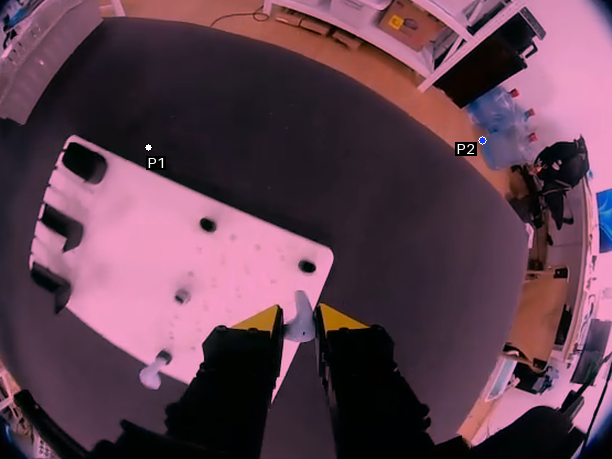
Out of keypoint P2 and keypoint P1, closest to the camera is keypoint P1.
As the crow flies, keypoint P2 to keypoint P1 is 1913 millimetres.
